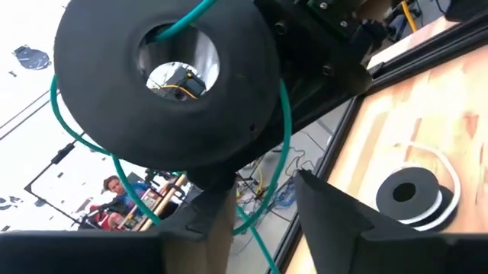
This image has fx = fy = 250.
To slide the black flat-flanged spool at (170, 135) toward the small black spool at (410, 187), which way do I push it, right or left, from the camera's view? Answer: right
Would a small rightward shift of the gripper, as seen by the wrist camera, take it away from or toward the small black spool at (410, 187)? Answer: toward
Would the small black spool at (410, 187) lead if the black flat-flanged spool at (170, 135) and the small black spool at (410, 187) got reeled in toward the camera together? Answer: no
